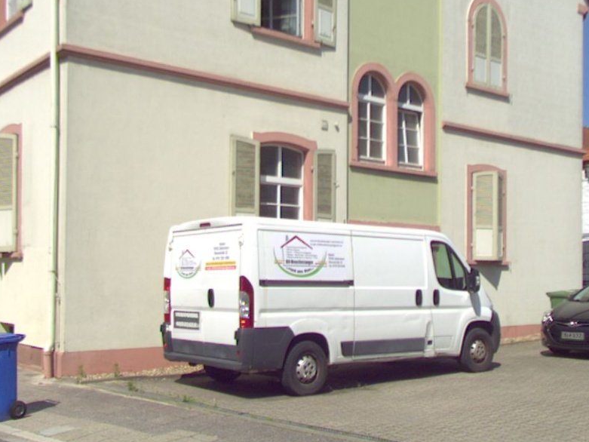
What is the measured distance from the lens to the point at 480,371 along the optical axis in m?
11.4

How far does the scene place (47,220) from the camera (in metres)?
10.5

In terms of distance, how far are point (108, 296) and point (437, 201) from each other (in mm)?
7599

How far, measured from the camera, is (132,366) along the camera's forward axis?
10.9 metres

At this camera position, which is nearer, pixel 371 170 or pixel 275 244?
pixel 275 244

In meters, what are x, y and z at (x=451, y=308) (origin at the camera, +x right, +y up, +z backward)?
(2.31, -1.25, -11.09)

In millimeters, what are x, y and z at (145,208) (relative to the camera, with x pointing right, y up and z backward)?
(-2243, 180, -11246)

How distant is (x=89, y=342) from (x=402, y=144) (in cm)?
777

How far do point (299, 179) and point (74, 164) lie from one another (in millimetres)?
4305

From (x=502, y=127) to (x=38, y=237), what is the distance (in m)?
10.6

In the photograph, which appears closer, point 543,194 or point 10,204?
point 10,204

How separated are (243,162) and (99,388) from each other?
4374 millimetres

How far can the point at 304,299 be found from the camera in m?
9.33

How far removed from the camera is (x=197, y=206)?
1184cm

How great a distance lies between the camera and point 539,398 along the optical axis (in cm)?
898

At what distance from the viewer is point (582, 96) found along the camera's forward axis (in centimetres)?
1929

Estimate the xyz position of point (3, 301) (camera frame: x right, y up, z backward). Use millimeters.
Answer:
(-4799, -1289, -12231)

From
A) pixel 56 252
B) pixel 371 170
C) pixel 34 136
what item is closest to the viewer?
pixel 56 252

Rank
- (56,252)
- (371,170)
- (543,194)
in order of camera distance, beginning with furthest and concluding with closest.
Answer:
(543,194) → (371,170) → (56,252)

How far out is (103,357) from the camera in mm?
10629

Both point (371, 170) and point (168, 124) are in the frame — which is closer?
point (168, 124)

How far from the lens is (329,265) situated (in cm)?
963

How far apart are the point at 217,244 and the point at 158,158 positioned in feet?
8.65
